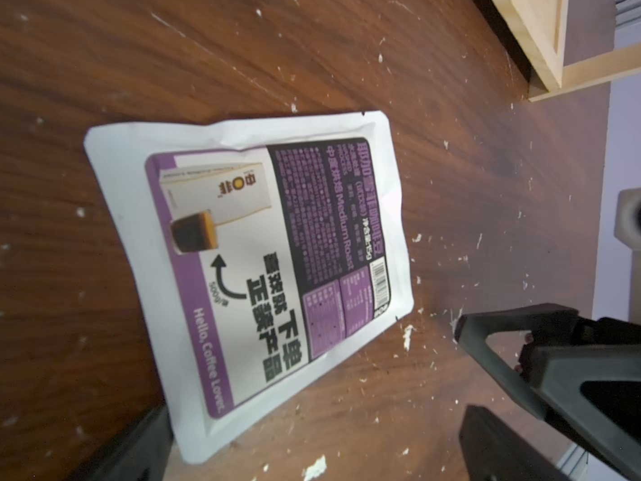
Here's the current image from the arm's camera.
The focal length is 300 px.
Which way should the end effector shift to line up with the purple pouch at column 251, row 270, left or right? Going by the photo, left.
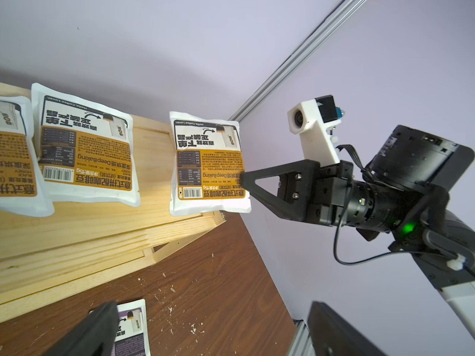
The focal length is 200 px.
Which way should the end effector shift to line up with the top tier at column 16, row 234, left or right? Going by the photo, left.
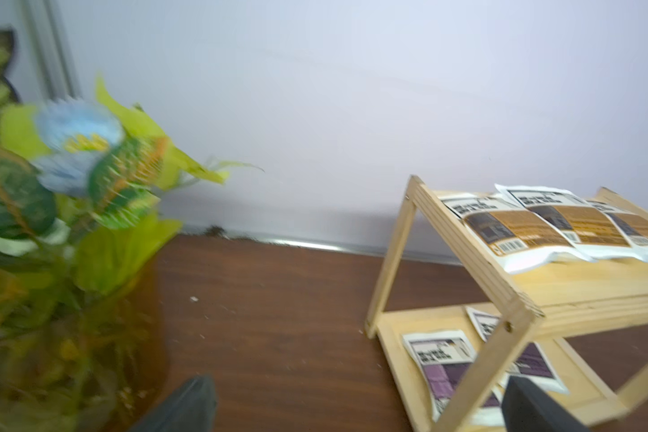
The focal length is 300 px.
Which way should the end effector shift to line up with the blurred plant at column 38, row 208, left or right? Going by the photo, left.
